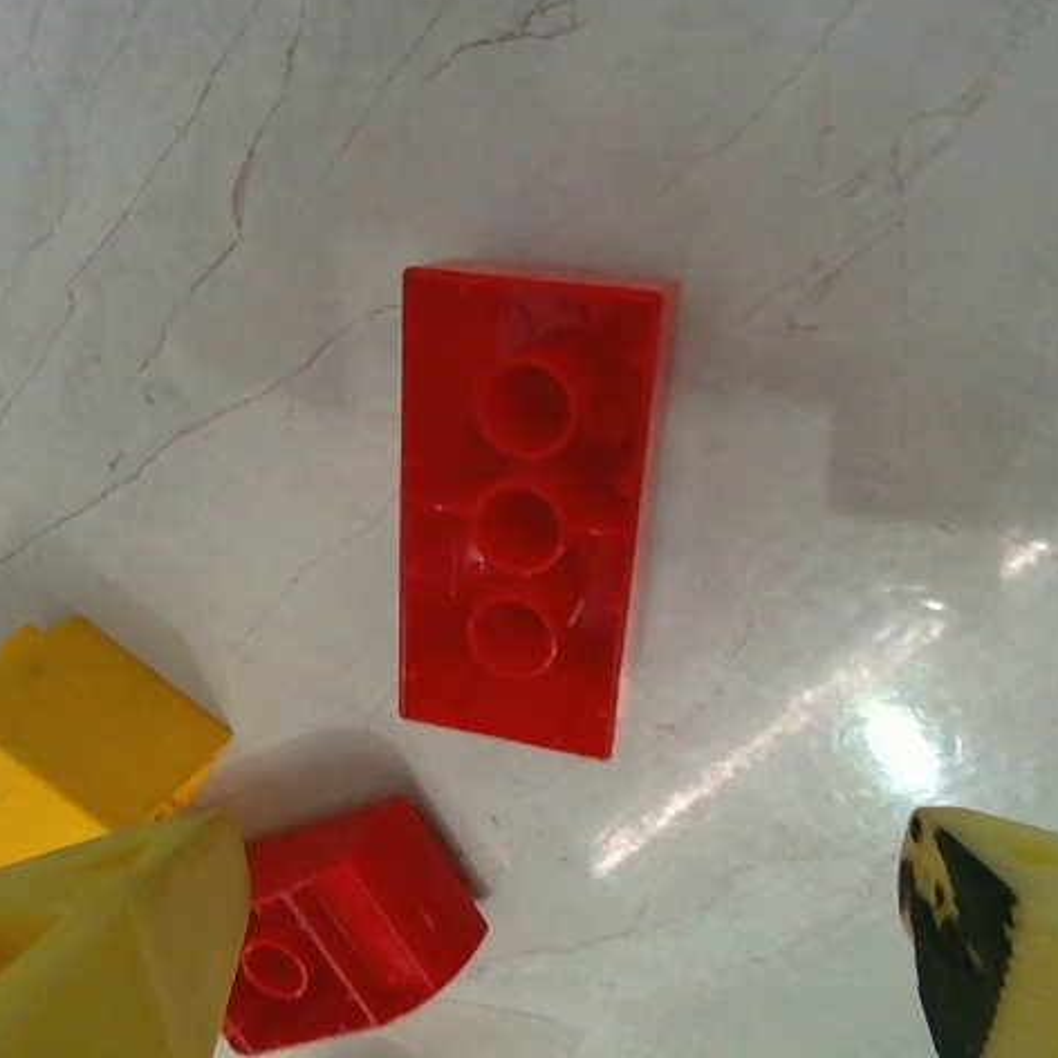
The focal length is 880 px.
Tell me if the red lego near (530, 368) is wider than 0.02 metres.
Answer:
Yes
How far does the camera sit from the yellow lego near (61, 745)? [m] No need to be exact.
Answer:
0.14 metres.
